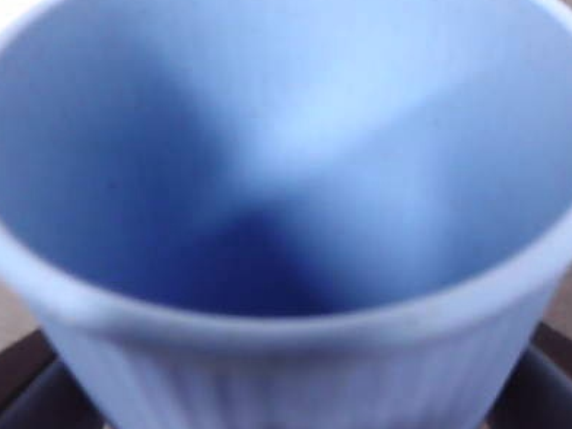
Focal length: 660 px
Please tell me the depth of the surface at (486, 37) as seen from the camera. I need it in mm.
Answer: It's roughly 96 mm from the lens.
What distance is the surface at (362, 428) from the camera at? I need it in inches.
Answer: 2.6 in from the camera.
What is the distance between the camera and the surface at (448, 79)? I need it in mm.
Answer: Depth: 105 mm.
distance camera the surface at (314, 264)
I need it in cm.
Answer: 14.2 cm, roughly.
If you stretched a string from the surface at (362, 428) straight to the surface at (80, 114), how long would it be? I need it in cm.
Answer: My estimate is 6.2 cm.
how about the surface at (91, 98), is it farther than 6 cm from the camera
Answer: Yep.
